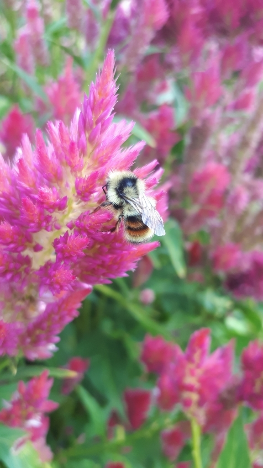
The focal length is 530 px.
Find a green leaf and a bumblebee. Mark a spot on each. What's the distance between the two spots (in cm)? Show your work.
Green leaf: at (175, 247), depth ≈ 12.6 cm
Bumblebee: at (132, 207), depth ≈ 9.4 cm
Gap in the image plane ≈ 1.3 cm
Depth gap = 12.6 - 9.4 = 3.2 cm
Total distance = sqrt(gap in the image plane^2 + depth gap^2) = sqrt(1.3^2 + 3.2^2) = 3.5 cm
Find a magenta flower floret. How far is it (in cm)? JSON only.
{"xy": [194, 378], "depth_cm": 10.5}
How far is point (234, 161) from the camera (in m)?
0.14
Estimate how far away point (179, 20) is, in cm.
12.5
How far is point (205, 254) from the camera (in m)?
0.15
